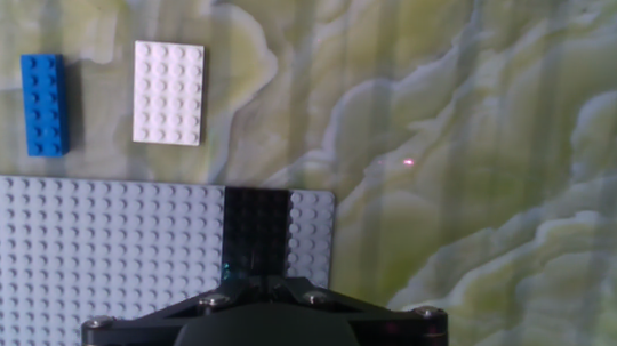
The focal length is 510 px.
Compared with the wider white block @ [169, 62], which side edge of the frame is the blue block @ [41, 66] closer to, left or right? Left
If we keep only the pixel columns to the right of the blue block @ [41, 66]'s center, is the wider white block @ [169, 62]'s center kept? Yes
